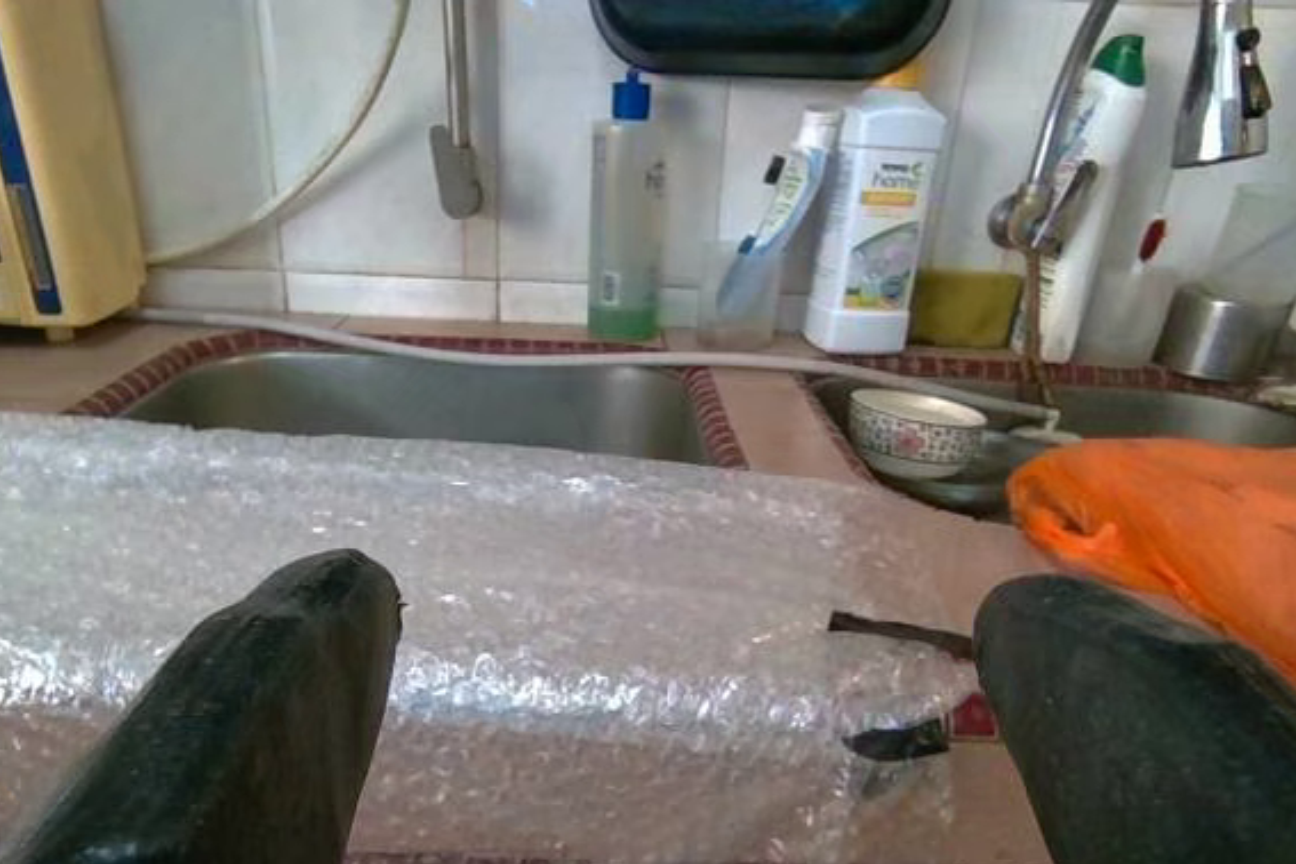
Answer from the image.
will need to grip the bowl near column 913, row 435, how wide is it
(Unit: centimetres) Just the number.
9.2
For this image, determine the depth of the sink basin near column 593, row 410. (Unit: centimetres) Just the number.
76.7
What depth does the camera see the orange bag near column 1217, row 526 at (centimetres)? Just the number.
39.1
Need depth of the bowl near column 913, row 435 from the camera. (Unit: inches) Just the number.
26.2
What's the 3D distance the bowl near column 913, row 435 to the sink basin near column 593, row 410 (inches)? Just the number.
10.1
